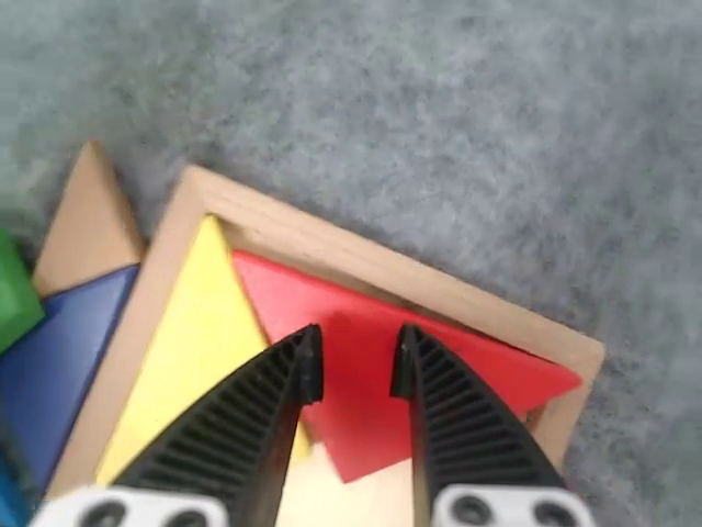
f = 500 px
Comparing how far the tray @ <362, 257> and pixel <261, 473> are from the camera, the nearer is pixel <261, 473>.
Of the yellow triangle @ <191, 363> and pixel <450, 481>, the camera is closer to pixel <450, 481>.
From the viewpoint of this photo, the red triangle @ <364, 373> is 135mm away.
The distance from the camera to pixel <555, 443> is 132mm.
